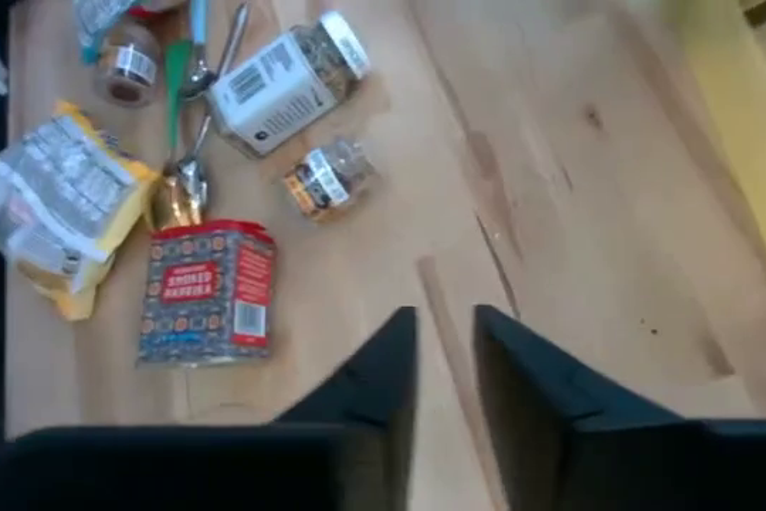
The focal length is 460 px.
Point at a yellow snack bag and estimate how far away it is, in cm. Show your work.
Position in the image: (57, 210)
Edge pixels: (18, 267), (114, 150)
Size in pixels = √((114 - 18)² + (267 - 150)²) = 151 px
Actual size ≈ 10.2 cm
Depth = focal length × actual size / size in pixels = 460 × 10.2 / 151 = 31.1 cm
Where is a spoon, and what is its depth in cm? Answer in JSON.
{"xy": [182, 192], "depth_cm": 32.2}
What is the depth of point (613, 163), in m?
0.260
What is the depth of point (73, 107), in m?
0.356
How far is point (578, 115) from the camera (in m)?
0.274
